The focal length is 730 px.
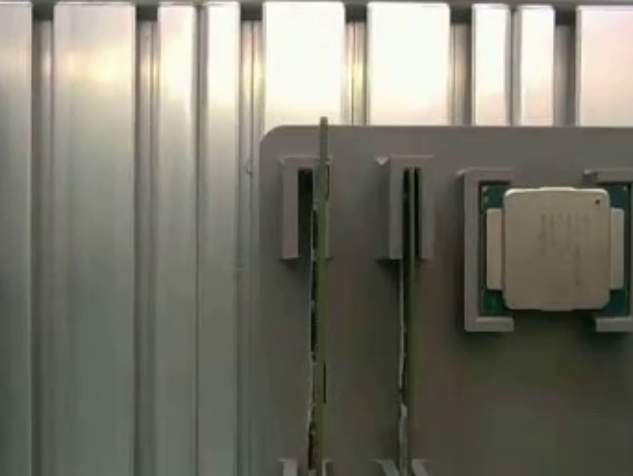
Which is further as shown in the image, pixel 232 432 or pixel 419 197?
pixel 232 432

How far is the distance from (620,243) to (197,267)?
0.155m

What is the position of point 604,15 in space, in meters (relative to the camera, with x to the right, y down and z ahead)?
(0.110, -0.084, 0.286)

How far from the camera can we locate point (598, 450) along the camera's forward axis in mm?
272

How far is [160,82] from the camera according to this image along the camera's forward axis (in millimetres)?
280

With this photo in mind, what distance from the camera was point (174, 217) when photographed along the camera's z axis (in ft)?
0.913

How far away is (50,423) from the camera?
0.895 ft

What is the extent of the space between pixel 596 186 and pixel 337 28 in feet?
0.367

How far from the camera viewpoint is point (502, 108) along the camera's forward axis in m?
0.284

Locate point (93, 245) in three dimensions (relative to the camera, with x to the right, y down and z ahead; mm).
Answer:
(-86, 3, 276)

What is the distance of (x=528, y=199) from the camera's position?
260 millimetres

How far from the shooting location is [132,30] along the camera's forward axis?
11.01 inches

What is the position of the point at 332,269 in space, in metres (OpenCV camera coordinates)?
(0.006, 0.012, 0.271)

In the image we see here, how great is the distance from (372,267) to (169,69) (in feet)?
0.355

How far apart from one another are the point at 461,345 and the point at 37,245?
16.5cm

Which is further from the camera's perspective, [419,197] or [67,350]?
[67,350]

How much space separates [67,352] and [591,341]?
19.8 centimetres

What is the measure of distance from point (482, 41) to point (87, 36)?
15.0cm

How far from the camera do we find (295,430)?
26.9 cm

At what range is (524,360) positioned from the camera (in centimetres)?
27.1
